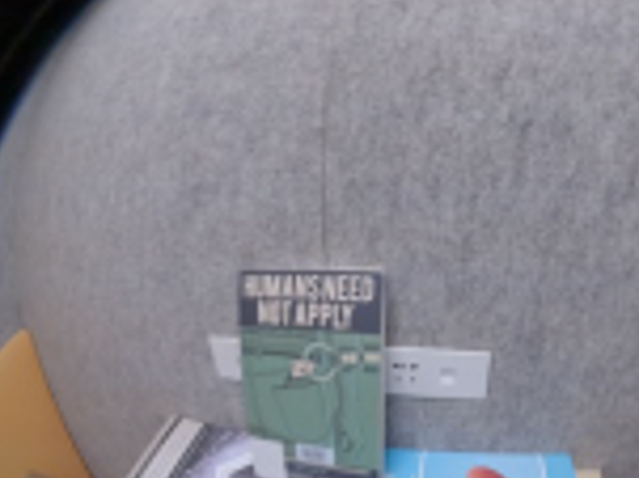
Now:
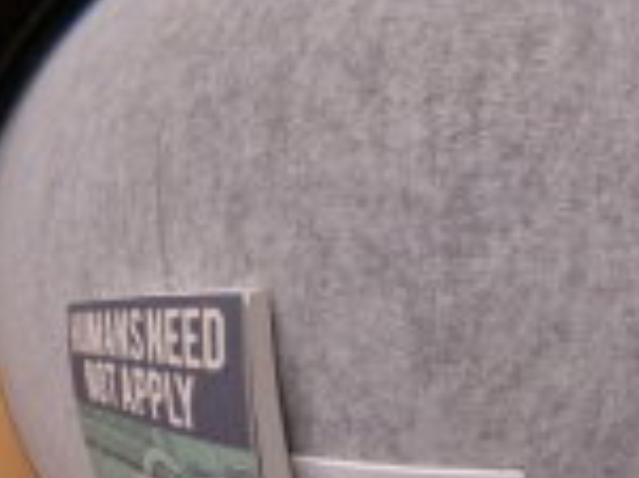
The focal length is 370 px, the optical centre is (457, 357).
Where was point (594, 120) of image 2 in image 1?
[517, 210]
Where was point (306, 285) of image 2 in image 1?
[404, 270]
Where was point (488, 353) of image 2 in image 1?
[476, 298]
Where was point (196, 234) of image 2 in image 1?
[349, 243]
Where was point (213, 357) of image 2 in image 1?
[366, 295]
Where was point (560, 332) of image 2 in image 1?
[503, 290]
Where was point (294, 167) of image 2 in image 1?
[402, 223]
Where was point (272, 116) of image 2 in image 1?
[392, 199]
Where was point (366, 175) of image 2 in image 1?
[432, 230]
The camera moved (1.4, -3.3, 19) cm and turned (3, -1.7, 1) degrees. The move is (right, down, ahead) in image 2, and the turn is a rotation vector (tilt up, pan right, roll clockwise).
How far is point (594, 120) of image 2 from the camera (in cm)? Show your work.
Same point in image 1: (517, 210)
Lens distortion: too large to triangulate
Estimated depth ≈ 8.6 cm
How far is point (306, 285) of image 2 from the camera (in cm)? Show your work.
Same point in image 1: (404, 270)
Lens distortion: too large to triangulate
Estimated depth ≈ 11.3 cm
